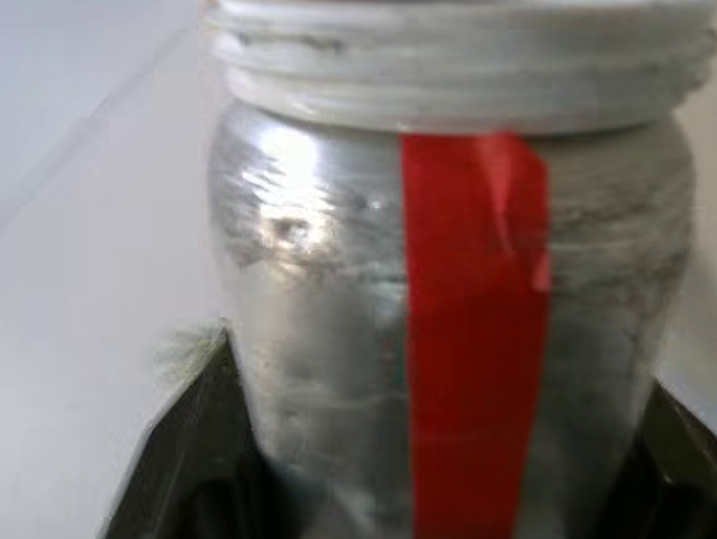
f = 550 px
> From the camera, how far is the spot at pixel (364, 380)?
Close to 5.6 cm.
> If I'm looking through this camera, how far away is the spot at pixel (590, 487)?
It's roughly 6.1 cm from the lens.
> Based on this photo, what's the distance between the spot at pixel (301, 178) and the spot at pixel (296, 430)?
About 2.7 cm, straight-line.
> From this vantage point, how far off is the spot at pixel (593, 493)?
That's 6.1 cm.
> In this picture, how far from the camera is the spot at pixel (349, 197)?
Around 5.5 cm.
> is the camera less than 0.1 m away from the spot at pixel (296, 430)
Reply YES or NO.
YES.
